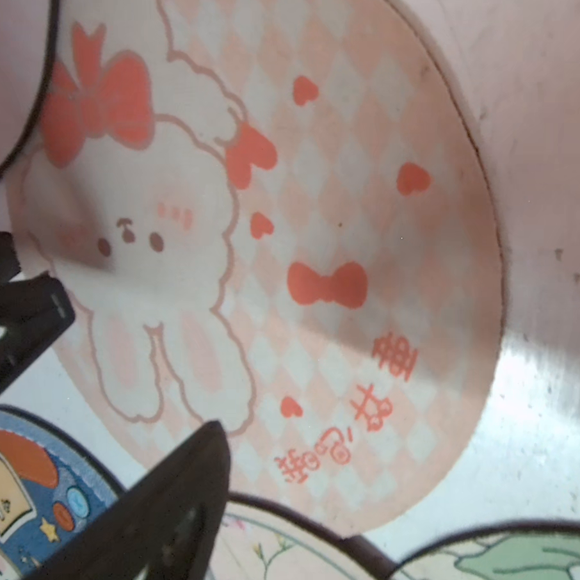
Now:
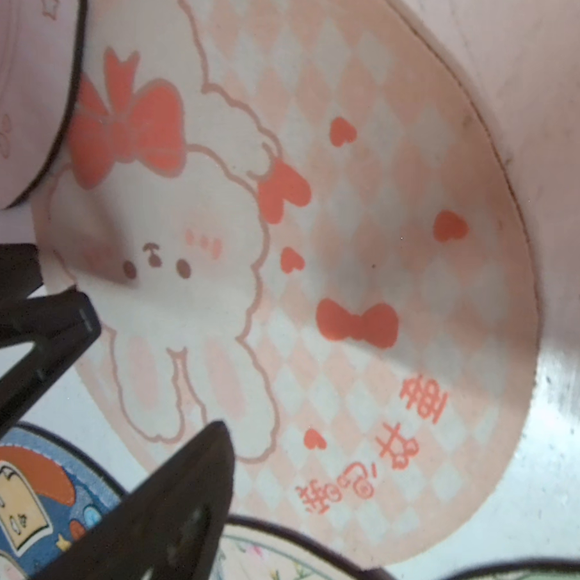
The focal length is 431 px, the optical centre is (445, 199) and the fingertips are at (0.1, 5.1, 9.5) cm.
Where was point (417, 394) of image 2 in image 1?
[388, 352]
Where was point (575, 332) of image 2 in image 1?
[549, 286]
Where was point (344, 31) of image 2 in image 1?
out of view
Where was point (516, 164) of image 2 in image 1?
[490, 118]
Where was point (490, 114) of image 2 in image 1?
[448, 63]
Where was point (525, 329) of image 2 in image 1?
[491, 278]
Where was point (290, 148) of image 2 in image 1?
[255, 111]
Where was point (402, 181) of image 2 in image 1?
[364, 136]
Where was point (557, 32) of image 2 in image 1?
out of view
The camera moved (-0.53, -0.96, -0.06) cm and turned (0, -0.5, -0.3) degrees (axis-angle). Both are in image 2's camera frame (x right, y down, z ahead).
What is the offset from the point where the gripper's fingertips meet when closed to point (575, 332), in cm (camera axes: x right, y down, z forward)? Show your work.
Match in image 1: (549, 286)
Lens distortion: small
With the camera's turn undone = (549, 286) rotated by (0, 0.5, 0.3) degrees = (553, 287)
Parallax in y = 287 − 332 = -45 px
Pixels from centre = 287 − 199 = 88 px
Depth = (focal length × move down − pixels from centre × move ahead) / parallax = (431 × (-0.96) − 88 × (-0.06)) / (-45) = (-413.76 − (-5.28)) / (-45) = -408.48 / (-45) = 9.1 cm
Right of the camera ≈ 2.8 cm
Down from the camera ≈ 2.6 cm
From the fingertips = (right, down, depth) − fingertips = (2.8, 2.6, 9.1) − (0.1, 5.1, 9.5) = (2.7, -2.5, -0.4) cm
Is that point where the fingertips would close? no
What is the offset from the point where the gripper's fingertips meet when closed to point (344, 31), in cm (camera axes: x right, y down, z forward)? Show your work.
Match in image 1: out of view, so can't triangulate
Estimated depth ≈ 10.6 cm
Right of the camera ≈ -2.5 cm
Down from the camera ≈ -3.8 cm
From the fingertips = (right, down, depth) − fingertips = (-2.5, -3.8, 10.6) − (0.1, 5.1, 9.5) = (-2.6, -8.9, 1.1) cm
Is that point where the fingertips would close? no
